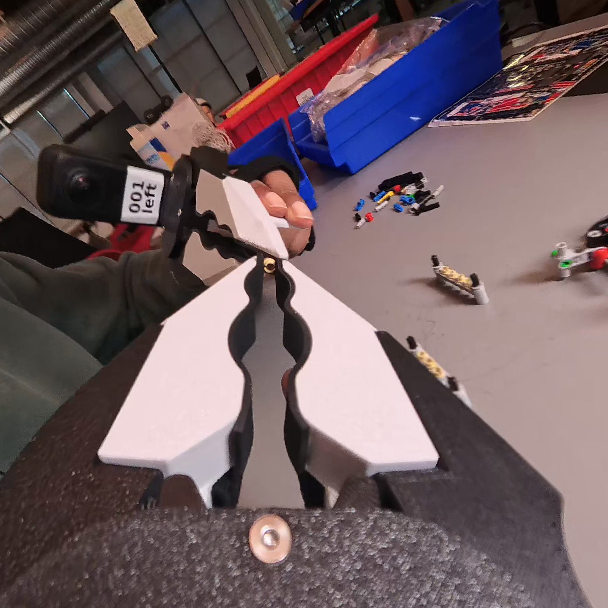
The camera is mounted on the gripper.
For this image, determine the depth of the point at [174, 268]. Report lengths in inches. Return JSON. Answer: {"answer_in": 9.7}
How far is the point at [605, 214] to the point at [174, 268]? Report lengths in inches. Return JSON. Answer: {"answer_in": 11.7}
which one is more distant the point at [605, 214] or the point at [54, 365]
Return JSON. Answer: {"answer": "point at [54, 365]"}
How far from the camera would you say the point at [66, 174] is? Report lengths in inches. Return JSON. Answer: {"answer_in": 7.9}
Need depth of the point at [371, 392] from the camera. Report lengths in inches. Return JSON. Answer: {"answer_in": 3.1}
Please tell me the depth of the point at [230, 192] as seen from the camera. Report lengths in inches. Return JSON. Answer: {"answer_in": 7.0}
